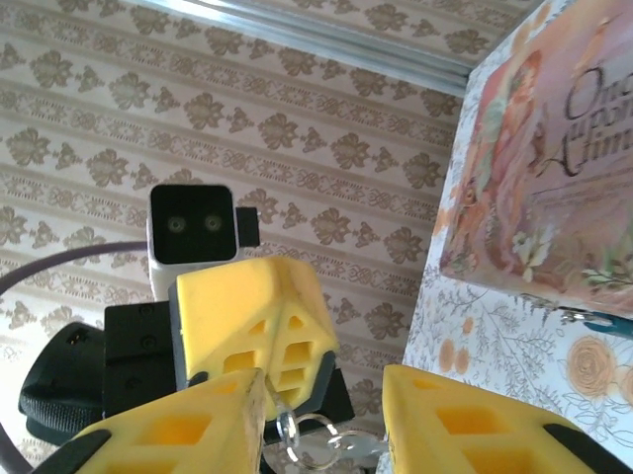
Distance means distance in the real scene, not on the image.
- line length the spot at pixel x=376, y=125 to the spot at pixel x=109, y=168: 48.2 cm.
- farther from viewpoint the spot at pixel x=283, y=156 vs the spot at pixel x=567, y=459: The spot at pixel x=283, y=156.
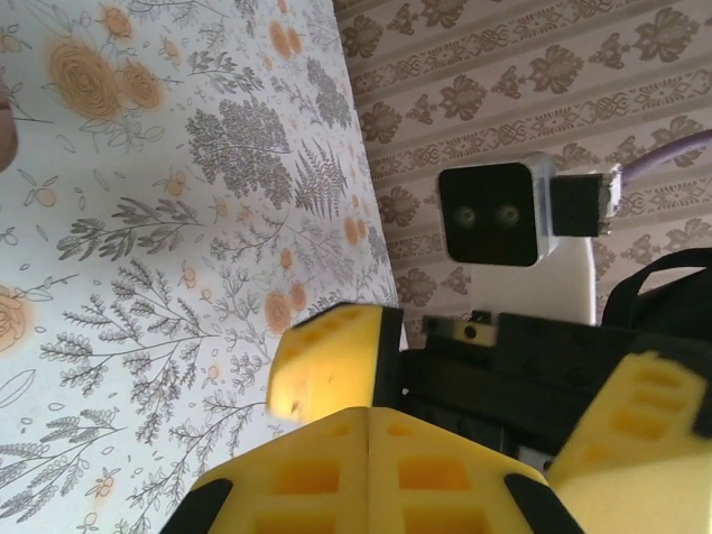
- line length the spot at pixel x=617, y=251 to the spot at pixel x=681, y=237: 8.2 cm.
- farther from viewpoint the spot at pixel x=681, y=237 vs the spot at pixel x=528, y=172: The spot at pixel x=681, y=237.
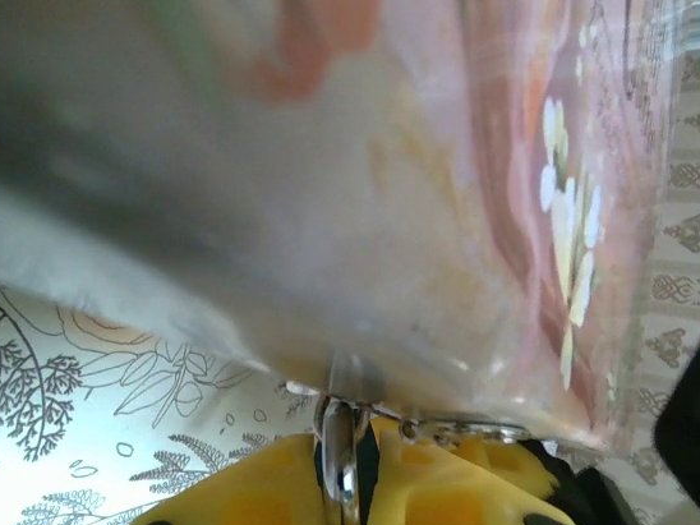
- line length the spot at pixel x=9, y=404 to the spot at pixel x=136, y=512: 4.8 cm.
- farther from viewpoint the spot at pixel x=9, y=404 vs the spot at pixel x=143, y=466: The spot at pixel x=143, y=466.
